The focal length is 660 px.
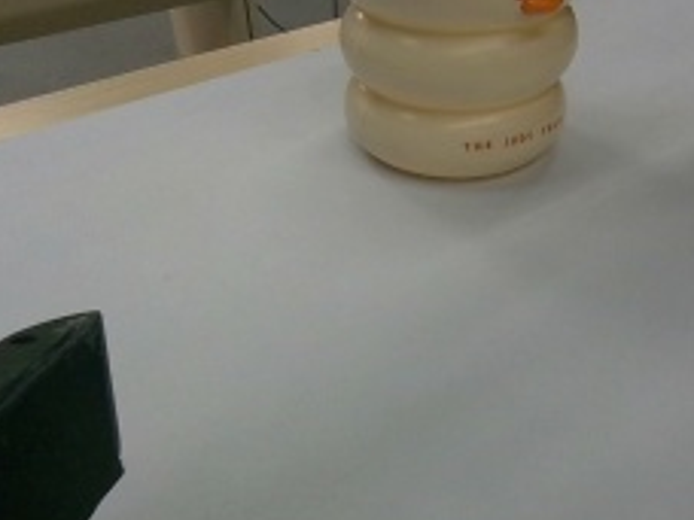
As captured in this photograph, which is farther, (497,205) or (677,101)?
(677,101)

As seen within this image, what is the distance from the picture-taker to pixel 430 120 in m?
0.28

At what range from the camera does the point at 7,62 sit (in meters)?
1.53

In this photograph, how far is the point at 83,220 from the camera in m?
0.29

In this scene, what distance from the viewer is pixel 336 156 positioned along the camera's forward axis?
1.081 ft

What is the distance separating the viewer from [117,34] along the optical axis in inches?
63.13

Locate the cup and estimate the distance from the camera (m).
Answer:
(461, 50), 0.264 m

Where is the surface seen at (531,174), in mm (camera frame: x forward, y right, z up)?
(308, 87, 40)

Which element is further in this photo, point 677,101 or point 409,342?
point 677,101

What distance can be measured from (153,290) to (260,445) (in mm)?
87

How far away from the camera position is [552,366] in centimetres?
21.3

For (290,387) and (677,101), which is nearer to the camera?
(290,387)

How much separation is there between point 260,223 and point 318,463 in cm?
12.6

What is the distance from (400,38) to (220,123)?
129 mm

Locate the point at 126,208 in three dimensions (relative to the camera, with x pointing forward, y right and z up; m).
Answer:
(0.298, -0.097, 0.023)

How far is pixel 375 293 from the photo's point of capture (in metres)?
0.25

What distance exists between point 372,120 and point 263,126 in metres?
0.08

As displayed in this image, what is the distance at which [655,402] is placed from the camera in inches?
7.83
